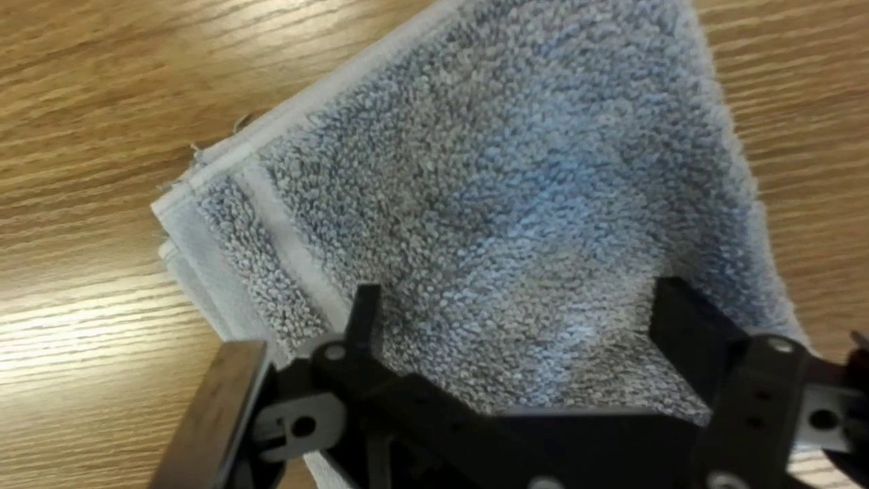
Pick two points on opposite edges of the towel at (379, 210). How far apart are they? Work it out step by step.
Actual size ≈ 19.9 cm
Opposite edges: (154, 210), (764, 210)
Size in the image = 764 - 154 = 610 px
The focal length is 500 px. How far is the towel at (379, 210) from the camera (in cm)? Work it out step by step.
Depth = focal length · actual size / size in the image = 500 · 19.9 / 610 = 16.3 cm
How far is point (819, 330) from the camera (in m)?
0.165
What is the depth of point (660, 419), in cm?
9.5
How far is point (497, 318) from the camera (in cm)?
17.1
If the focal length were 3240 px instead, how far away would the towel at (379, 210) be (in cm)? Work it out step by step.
Depth = focal length · actual size / size in the image = 3240 · 19.9 / 610 = 105.7 cm
